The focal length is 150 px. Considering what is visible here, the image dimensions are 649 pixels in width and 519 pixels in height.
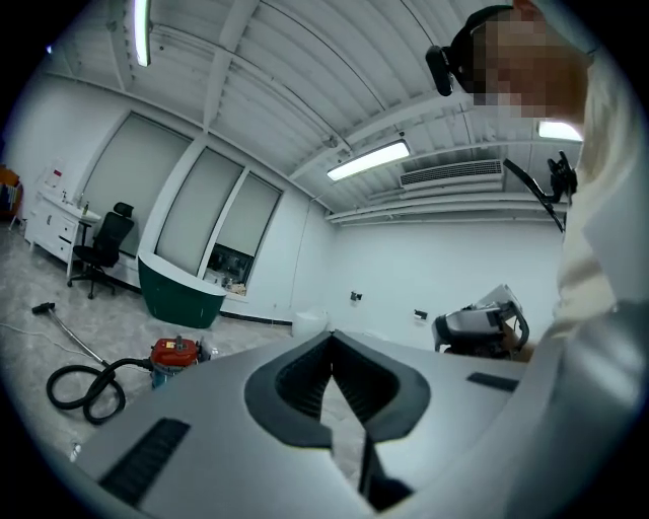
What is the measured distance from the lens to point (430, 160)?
5.044ft

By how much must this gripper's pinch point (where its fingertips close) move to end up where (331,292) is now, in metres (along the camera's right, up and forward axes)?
(0.080, -0.645, 3.015)

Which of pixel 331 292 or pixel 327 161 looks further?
pixel 331 292

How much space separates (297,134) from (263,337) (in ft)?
9.901

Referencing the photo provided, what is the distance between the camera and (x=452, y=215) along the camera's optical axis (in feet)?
6.202

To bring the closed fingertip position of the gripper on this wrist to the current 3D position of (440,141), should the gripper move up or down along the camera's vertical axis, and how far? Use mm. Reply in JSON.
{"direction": "up", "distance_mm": 1373}

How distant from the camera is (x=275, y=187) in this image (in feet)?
9.105

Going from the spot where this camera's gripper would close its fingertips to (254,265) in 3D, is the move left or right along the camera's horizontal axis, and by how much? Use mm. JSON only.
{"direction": "left", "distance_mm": 1315}

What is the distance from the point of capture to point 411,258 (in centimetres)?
220.1

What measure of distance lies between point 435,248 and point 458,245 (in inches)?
13.21

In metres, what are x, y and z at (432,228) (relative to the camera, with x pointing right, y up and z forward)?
(1.643, 0.470, 2.098)

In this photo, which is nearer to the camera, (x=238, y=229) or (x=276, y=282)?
(x=238, y=229)

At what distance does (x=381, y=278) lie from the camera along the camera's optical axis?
96.28 inches

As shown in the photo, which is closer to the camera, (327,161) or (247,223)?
(327,161)

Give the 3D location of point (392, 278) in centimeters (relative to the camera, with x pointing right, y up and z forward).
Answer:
(104.4, -31.0, 230.9)

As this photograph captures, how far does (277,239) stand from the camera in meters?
2.792

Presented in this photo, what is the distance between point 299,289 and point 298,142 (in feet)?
8.735

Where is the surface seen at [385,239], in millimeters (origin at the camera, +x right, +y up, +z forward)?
(1058, 341, 2646)

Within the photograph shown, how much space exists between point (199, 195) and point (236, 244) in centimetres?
105.8

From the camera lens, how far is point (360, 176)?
230.5 cm

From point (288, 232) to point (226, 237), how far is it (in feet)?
3.724

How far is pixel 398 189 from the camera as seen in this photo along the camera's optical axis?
2232 millimetres

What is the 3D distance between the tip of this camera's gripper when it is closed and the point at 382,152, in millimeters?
1858

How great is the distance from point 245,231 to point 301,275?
138.9 centimetres

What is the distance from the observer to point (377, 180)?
2266 millimetres
